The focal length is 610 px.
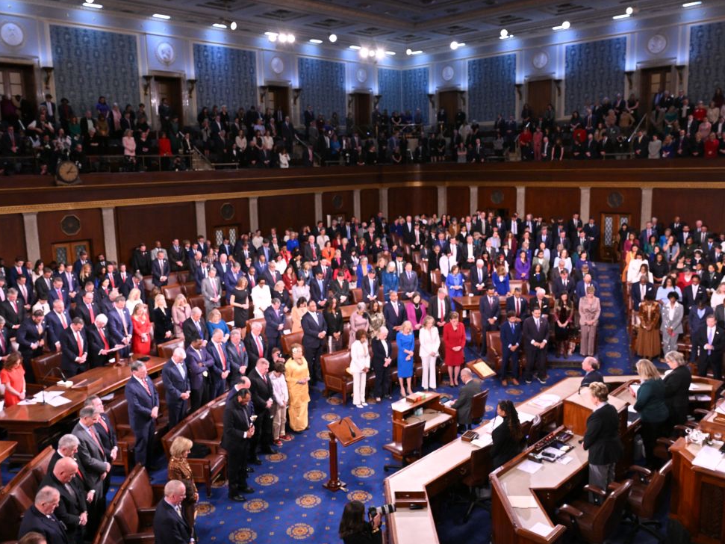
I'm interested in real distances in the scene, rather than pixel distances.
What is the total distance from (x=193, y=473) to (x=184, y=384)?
1.40 metres

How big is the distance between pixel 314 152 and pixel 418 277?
25.6 ft

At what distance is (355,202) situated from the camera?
23893 millimetres

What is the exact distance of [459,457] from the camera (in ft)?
24.3

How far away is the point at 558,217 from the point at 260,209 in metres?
10.1

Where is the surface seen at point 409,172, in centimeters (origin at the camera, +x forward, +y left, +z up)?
(2458, -189, 399)

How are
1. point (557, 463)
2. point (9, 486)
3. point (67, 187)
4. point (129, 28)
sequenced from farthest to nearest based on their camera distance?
point (129, 28)
point (67, 187)
point (557, 463)
point (9, 486)

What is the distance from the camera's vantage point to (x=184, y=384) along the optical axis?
339 inches

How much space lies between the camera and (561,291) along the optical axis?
43.8 feet

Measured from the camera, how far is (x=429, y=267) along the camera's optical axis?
55.2 feet

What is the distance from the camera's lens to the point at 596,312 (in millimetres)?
12296

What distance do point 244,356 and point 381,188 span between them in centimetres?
1605

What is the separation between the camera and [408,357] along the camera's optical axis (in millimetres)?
10643

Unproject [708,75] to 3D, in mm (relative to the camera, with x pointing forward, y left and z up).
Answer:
(21109, -11923, 6793)

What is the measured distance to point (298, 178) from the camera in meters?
21.4

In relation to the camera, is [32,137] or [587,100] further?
[587,100]

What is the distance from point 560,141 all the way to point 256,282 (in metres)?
13.0

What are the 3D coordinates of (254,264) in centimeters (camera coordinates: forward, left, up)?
(1555, 274, 20)

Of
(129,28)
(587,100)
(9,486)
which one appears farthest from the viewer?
(587,100)

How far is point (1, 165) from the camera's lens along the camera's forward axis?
15005mm

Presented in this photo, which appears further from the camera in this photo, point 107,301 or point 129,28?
point 129,28

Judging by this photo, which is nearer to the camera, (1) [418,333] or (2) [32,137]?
(1) [418,333]

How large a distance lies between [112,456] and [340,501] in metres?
2.78
